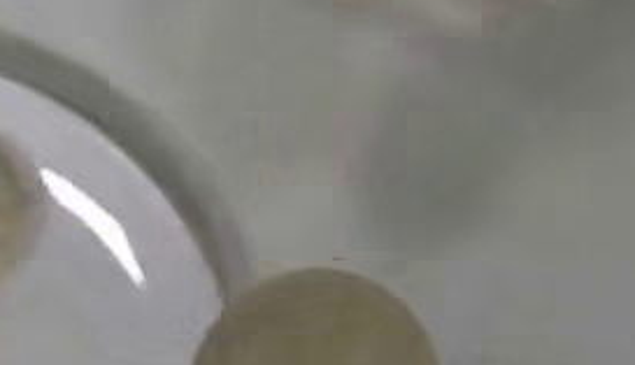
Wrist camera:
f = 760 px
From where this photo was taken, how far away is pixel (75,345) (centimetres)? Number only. 37.9
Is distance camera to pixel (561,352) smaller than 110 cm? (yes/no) Yes
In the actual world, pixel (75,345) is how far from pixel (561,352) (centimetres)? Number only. 28.7
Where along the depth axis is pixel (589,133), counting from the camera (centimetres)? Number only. 47.8
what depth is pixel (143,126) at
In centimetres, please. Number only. 40.0
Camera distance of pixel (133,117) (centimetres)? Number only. 39.8
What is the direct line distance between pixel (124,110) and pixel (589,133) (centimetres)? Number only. 27.8
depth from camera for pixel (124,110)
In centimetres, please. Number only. 39.7
